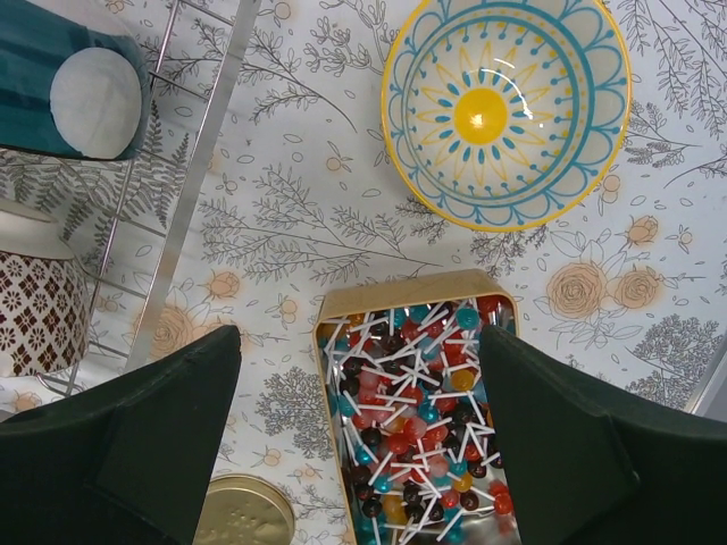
Q: how far past the yellow-blue bowl near (506, 108) is the point at (209, 512), depth-wise
A: 2.8 in
Q: I'd like the distance from the camera to the point at (93, 50).
A: 6.4 in
Q: Pick the farther one: the point at (573, 191) or the point at (525, 437).
A: the point at (573, 191)
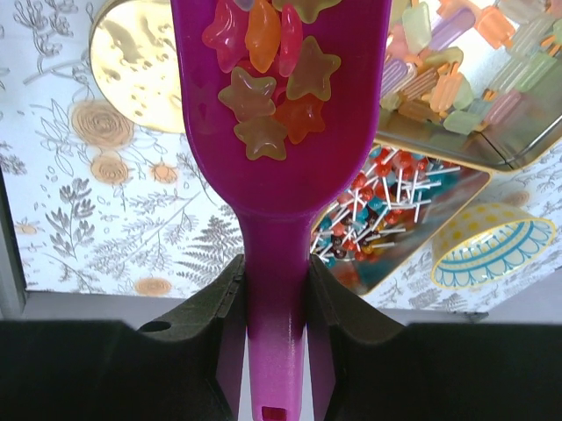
Q: how far past the purple scoop near (272, 175) is the blue-patterned bowl near (479, 254), depth-wise
A: 11.6 in
Q: I'd like the distance from the camera to the point at (246, 13).
A: 3.5 in
Q: Pick the farther one: the point at (293, 77) or the gold lid near (132, 70).
A: the gold lid near (132, 70)
